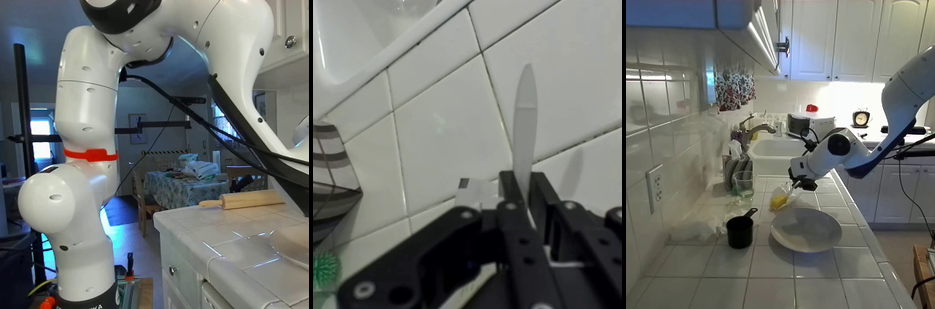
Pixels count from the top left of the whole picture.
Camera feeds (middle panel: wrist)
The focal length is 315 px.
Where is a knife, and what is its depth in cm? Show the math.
Position in the image: (525, 124)
Opposite edges: (512, 131), (536, 133)
Apparent span = √((536 - 512)² + (133 - 131)²) = 24 px
True span ≈ 1.2 cm
Distance = focal length · true span / apparent span = 315 · 1.2 / 24 = 15.8 cm
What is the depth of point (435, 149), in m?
0.284
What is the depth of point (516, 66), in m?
0.254
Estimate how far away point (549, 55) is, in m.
0.239
